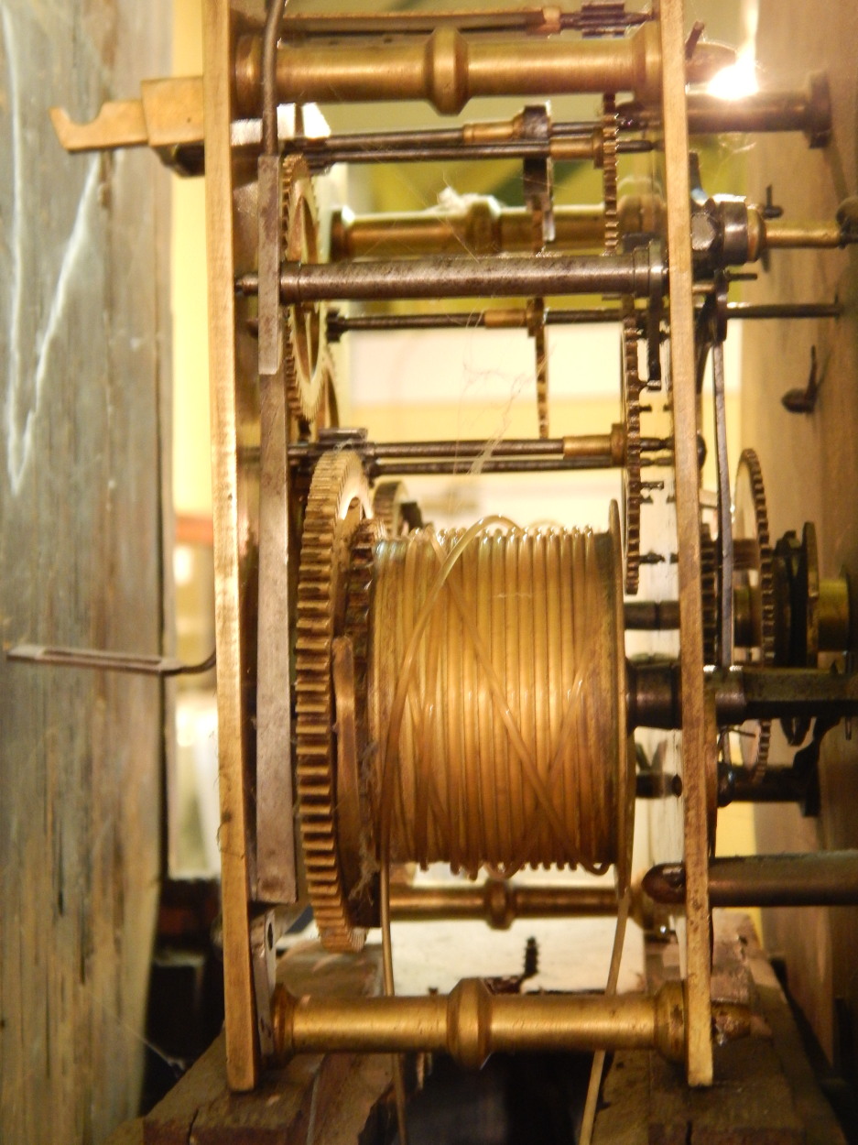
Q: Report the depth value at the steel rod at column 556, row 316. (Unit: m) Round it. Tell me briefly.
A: Roughly 0.29 m.
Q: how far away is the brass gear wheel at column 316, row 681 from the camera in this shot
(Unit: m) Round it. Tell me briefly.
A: It's 0.22 m away.
